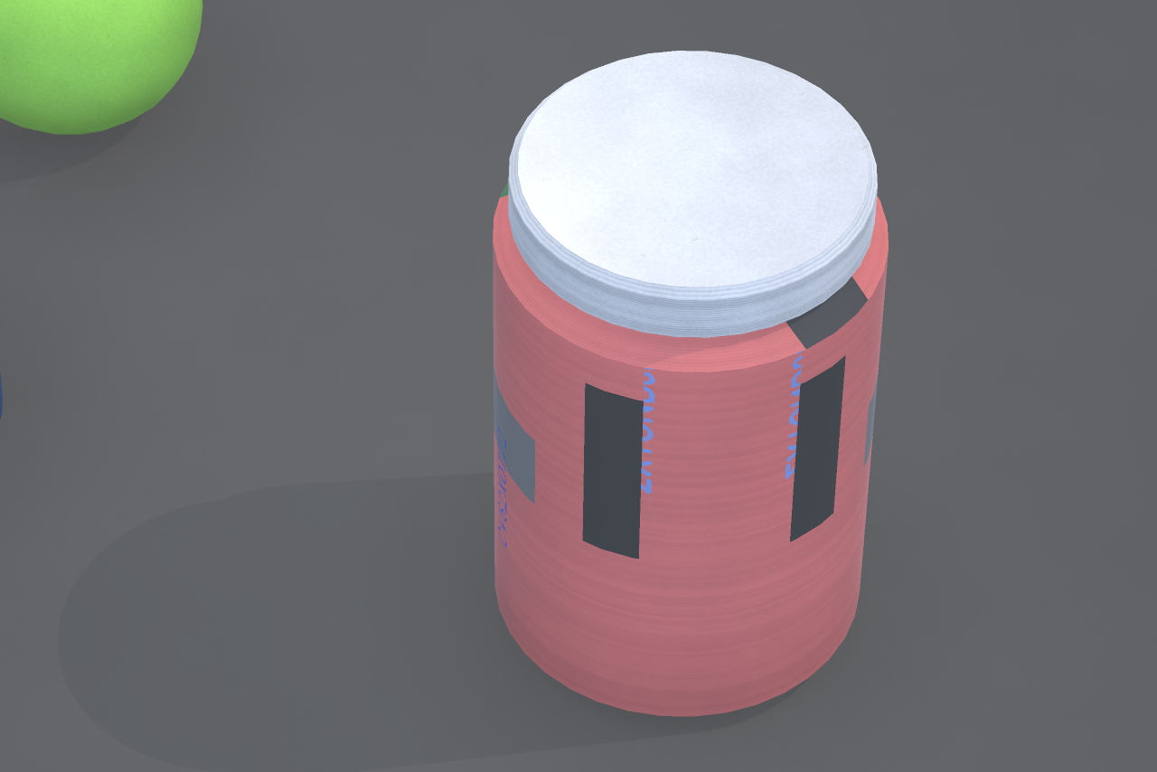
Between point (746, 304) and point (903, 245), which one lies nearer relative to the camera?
point (746, 304)

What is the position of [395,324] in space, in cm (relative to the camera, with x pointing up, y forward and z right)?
(1.6, 109.7, -4.7)

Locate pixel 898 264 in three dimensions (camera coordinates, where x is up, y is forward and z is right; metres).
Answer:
(0.032, 1.115, 0.083)

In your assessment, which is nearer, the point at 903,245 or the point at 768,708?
the point at 768,708

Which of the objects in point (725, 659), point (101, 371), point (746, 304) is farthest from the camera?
point (101, 371)

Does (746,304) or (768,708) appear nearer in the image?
(746,304)

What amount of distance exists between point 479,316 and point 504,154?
2.47 inches

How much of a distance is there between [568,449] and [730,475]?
0.121 feet

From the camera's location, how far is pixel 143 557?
3.409ft

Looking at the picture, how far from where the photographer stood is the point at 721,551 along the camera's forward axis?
958mm

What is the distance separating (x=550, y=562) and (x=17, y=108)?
0.229m

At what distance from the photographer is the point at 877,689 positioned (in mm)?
1012

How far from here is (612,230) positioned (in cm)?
91.8

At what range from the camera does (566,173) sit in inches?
36.66

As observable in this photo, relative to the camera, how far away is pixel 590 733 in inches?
39.41

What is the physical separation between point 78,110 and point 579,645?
0.225 m

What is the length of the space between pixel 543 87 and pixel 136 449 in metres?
0.171

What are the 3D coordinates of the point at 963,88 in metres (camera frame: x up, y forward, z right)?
(0.081, 1.164, 0.105)

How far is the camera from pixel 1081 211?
3.706 feet

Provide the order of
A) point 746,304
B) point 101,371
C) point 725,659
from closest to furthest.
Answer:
point 746,304 → point 725,659 → point 101,371

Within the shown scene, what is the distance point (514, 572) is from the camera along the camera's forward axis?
3.270ft

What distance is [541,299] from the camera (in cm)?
92.8
